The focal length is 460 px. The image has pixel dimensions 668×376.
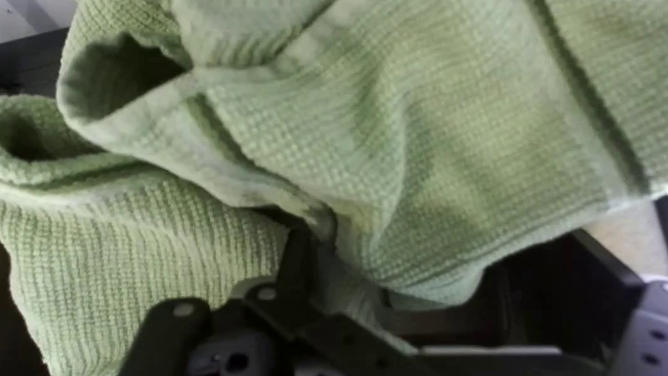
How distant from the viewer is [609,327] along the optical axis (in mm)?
129

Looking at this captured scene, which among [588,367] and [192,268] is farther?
[192,268]

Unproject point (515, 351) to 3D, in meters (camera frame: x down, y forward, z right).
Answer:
(0.034, 0.094, 0.038)

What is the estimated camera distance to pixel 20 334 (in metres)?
0.218

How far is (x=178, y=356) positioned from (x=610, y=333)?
0.115 m

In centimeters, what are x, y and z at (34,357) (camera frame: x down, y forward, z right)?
(7.6, 21.4, -13.4)

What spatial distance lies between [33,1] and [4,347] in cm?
16.4

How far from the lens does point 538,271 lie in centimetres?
16.5

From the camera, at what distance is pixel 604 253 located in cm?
13.3

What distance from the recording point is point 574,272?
148 mm

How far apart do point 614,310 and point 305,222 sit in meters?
0.093

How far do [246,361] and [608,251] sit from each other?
0.107 meters

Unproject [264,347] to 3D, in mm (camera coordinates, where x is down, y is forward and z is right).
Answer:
(38, 112, -17)

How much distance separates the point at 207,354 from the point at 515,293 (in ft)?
0.381

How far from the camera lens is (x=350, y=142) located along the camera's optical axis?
11.7 cm

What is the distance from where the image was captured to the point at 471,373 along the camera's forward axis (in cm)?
8.7

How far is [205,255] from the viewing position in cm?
14.5

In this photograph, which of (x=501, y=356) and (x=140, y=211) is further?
(x=140, y=211)

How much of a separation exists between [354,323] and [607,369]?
1.79 inches

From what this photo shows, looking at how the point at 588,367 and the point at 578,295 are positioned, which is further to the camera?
the point at 578,295

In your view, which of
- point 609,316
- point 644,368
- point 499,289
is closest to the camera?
point 644,368

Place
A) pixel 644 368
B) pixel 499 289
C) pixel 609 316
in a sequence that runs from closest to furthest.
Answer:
1. pixel 644 368
2. pixel 609 316
3. pixel 499 289

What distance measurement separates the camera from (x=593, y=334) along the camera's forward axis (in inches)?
5.40
